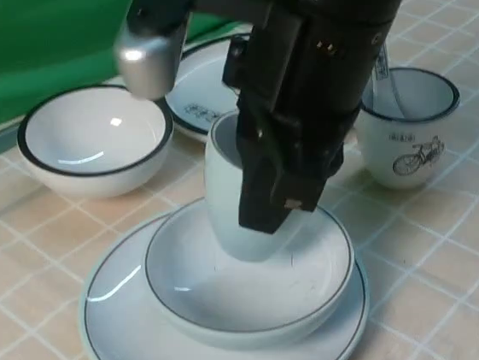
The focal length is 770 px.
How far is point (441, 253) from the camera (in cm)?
53.8
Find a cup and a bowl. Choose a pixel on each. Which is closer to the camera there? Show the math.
Cup: pixel (402, 138), depth ≈ 54.5 cm
Bowl: pixel (95, 132), depth ≈ 61.3 cm
Compare the depths: 54.5 < 61.3
Closer to the camera: cup
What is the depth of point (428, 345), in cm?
47.4
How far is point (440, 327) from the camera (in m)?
0.485
